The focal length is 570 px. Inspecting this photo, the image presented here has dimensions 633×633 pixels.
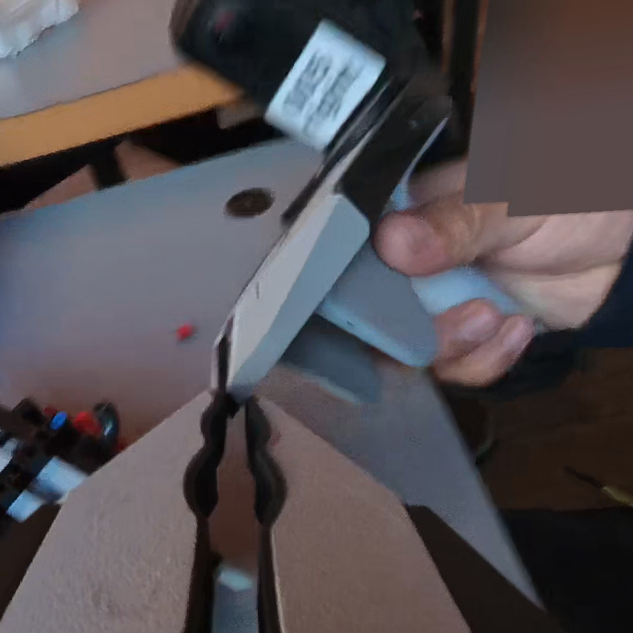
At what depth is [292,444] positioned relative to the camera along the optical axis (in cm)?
10.8

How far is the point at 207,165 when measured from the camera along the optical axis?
481mm

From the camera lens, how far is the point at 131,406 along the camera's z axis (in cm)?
30.3

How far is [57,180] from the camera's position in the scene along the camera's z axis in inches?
19.67

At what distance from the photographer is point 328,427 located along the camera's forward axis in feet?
0.923

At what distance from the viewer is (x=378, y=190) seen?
18.0 centimetres

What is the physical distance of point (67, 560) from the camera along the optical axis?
0.074m

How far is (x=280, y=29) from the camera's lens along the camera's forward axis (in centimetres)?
24.3
